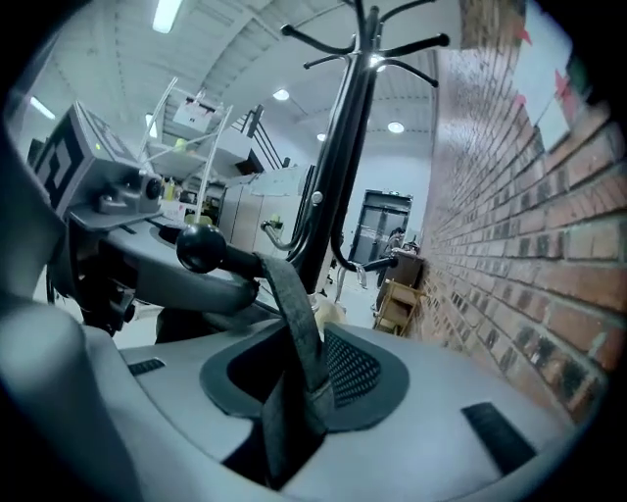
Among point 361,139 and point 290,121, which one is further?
point 290,121

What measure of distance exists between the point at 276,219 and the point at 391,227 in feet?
12.365

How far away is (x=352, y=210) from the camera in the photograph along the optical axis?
500.2 centimetres

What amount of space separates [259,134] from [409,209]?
4863 millimetres

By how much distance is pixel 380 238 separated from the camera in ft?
14.872

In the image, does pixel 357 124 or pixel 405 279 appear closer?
pixel 357 124

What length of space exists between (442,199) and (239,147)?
4128 mm

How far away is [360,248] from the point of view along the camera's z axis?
4.961 meters

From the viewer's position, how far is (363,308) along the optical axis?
2.164 metres

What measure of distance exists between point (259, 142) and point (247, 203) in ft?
7.644

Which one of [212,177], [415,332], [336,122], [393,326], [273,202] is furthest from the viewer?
[212,177]

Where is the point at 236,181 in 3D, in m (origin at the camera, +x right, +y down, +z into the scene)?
(-1.682, -1.493, 2.846)

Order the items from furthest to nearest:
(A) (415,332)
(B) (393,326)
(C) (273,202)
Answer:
(C) (273,202) > (B) (393,326) > (A) (415,332)

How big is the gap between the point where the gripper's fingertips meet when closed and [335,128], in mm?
191

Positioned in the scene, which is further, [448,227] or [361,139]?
[448,227]

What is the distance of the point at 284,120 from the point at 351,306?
18.685 ft

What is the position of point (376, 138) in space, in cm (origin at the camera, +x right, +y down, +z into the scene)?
(223.1, -396.5, 429.1)

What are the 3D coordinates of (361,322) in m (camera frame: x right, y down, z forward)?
(0.616, 0.937, 1.774)

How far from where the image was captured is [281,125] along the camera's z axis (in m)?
3.925

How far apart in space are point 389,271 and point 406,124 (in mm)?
4846

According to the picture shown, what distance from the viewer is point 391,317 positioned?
3.942ft

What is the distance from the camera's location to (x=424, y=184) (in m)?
3.553

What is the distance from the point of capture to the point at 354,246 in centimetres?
508.2

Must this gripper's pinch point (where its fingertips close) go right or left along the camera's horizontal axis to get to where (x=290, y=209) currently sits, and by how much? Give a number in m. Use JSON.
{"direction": "left", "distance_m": 0.284}

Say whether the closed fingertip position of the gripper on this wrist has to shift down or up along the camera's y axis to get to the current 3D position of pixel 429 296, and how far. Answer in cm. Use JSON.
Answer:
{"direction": "down", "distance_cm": 31.4}

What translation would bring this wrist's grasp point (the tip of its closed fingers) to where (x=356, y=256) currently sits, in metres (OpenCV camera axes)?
(1.487, 0.159, 4.951)

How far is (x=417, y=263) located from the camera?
1.617 metres
